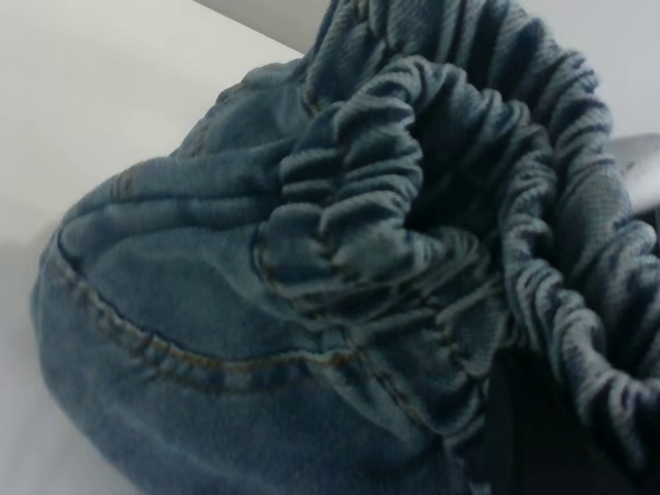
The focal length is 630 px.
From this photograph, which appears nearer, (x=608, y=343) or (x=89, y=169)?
(x=608, y=343)

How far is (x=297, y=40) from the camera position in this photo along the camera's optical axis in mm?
500

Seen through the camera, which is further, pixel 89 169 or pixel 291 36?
pixel 291 36

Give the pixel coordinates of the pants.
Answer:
[186,299]

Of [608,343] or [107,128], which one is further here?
[107,128]

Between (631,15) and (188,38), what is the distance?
429 mm

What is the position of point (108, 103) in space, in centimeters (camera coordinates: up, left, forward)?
(8.5, 12.7, 35.4)

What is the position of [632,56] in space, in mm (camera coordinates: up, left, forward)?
(201, -298, 642)

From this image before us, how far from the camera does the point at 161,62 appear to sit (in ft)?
1.283

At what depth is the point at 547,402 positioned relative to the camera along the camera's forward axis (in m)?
0.102

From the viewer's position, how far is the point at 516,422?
0.096 metres

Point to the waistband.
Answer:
(434,205)

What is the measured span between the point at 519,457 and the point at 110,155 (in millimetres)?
305

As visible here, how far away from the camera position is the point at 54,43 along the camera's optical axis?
346 mm

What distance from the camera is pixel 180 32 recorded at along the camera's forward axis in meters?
0.412

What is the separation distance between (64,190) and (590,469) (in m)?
0.294

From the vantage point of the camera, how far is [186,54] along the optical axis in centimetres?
40.8

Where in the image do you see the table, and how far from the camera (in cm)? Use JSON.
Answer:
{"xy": [72, 92], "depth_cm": 34.3}

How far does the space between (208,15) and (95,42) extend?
0.316ft

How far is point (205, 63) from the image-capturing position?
416 millimetres
